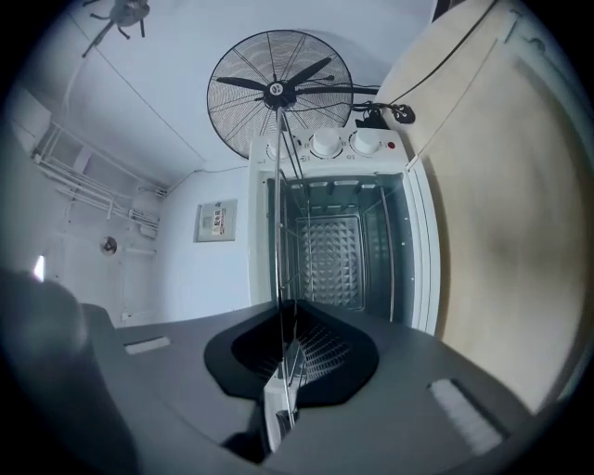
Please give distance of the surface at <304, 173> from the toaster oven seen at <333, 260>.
11.3 inches
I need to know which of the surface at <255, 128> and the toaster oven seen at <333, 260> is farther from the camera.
the surface at <255, 128>
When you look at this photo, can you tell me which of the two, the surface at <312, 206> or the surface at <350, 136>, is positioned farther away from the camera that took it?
the surface at <312, 206>
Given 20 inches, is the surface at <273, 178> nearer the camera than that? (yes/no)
yes
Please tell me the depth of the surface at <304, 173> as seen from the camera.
7.7 inches
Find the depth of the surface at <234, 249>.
49.7 inches
